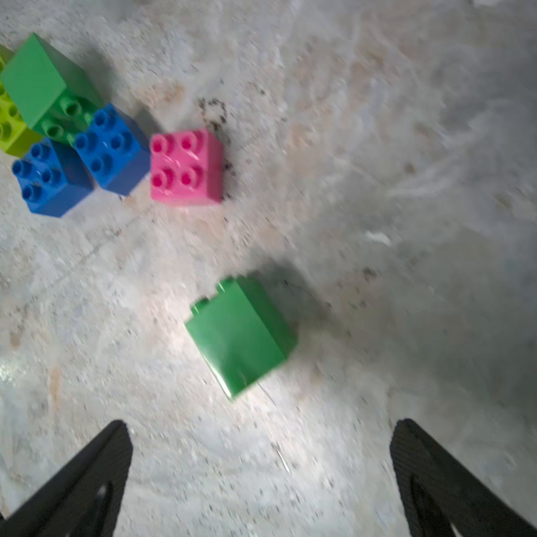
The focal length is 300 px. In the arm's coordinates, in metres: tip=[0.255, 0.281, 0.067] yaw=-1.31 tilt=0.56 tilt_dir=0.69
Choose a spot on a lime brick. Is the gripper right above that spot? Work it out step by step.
Lime brick: at (14, 137)
Going straight down, the gripper lands at: (286, 376)
Error right in the image ≈ -0.162 m
Error up in the image ≈ 0.125 m
Image right, in the arm's axes = (cos(yaw), sin(yaw)) = (cos(-1.31), sin(-1.31)) = (0.258, -0.966)
Image up, in the arm's axes = (-sin(yaw), cos(yaw)) = (0.966, 0.258)
Move = error right * image right + error up * image up = -0.162 * (0.258, -0.966) + 0.125 * (0.966, 0.258) = (0.079, 0.189) m
Target = tip + move = (0.255, 0.281) + (0.079, 0.189) = (0.334, 0.470) m
Distance to move = sqrt(0.079^2 + 0.189^2) = 0.205 m
Lined up (within 0.02 m)? 0.205 >= 0.02, so no
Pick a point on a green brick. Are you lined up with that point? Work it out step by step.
Green brick: at (244, 338)
Going straight down, the gripper lands at: (286, 376)
Error right in the image ≈ -0.014 m
Error up in the image ≈ 0.022 m
Image right, in the arm's axes = (cos(yaw), sin(yaw)) = (cos(-1.31), sin(-1.31)) = (0.258, -0.966)
Image up, in the arm's axes = (-sin(yaw), cos(yaw)) = (0.966, 0.258)
Move = error right * image right + error up * image up = -0.014 * (0.258, -0.966) + 0.022 * (0.966, 0.258) = (0.018, 0.019) m
Target = tip + move = (0.255, 0.281) + (0.018, 0.019) = (0.273, 0.300) m
Distance to move = sqrt(0.018^2 + 0.019^2) = 0.026 m
Lined up (within 0.02 m)? 0.026 >= 0.02, so no
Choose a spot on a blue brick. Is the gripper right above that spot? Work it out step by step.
Blue brick: at (50, 172)
Going straight down, the gripper lands at: (286, 376)
Error right in the image ≈ -0.131 m
Error up in the image ≈ 0.101 m
Image right, in the arm's axes = (cos(yaw), sin(yaw)) = (cos(-1.31), sin(-1.31)) = (0.258, -0.966)
Image up, in the arm's axes = (-sin(yaw), cos(yaw)) = (0.966, 0.258)
Move = error right * image right + error up * image up = -0.131 * (0.258, -0.966) + 0.101 * (0.966, 0.258) = (0.064, 0.153) m
Target = tip + move = (0.255, 0.281) + (0.064, 0.153) = (0.319, 0.434) m
Distance to move = sqrt(0.064^2 + 0.153^2) = 0.166 m
Lined up (within 0.02 m)? 0.166 >= 0.02, so no
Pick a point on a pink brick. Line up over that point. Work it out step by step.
Pink brick: at (185, 153)
Going straight down, the gripper lands at: (286, 376)
Error right in the image ≈ -0.049 m
Error up in the image ≈ 0.105 m
Image right, in the arm's axes = (cos(yaw), sin(yaw)) = (cos(-1.31), sin(-1.31)) = (0.258, -0.966)
Image up, in the arm's axes = (-sin(yaw), cos(yaw)) = (0.966, 0.258)
Move = error right * image right + error up * image up = -0.049 * (0.258, -0.966) + 0.105 * (0.966, 0.258) = (0.089, 0.074) m
Target = tip + move = (0.255, 0.281) + (0.089, 0.074) = (0.344, 0.355) m
Distance to move = sqrt(0.089^2 + 0.074^2) = 0.116 m
Already lined up (within 0.02 m)? 0.116 >= 0.02, so no
